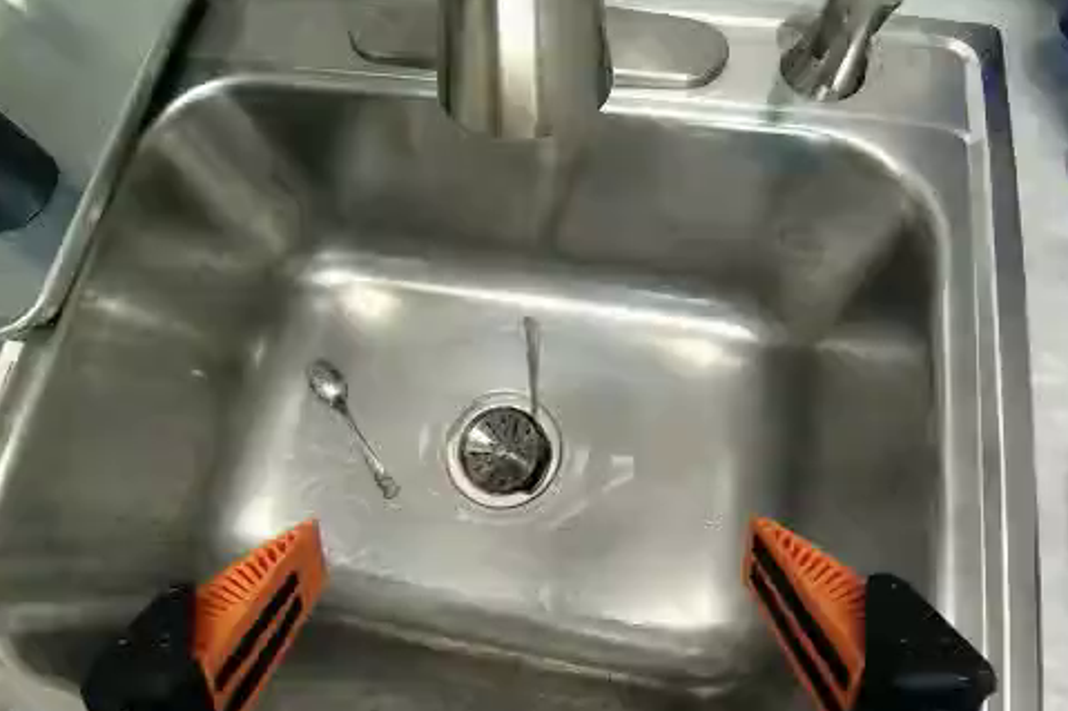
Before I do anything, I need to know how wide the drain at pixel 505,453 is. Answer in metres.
0.108
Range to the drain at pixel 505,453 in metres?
0.521
